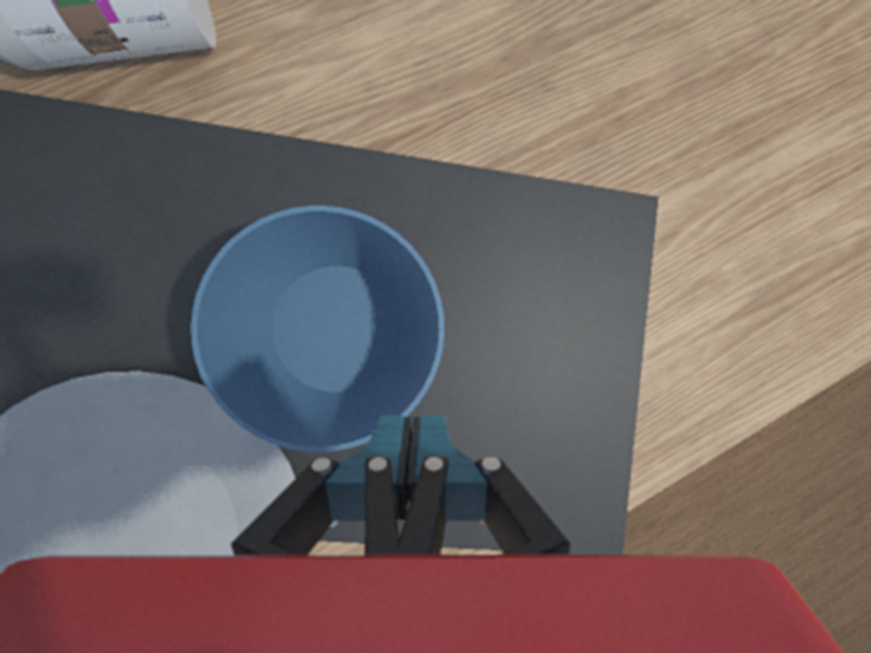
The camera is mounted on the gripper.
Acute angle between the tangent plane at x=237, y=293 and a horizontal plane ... 77 degrees
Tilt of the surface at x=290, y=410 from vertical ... 16 degrees
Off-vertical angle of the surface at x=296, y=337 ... 90 degrees
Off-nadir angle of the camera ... 7 degrees
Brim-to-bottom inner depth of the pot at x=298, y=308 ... 0.077 m
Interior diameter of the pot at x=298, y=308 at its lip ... 0.136 m
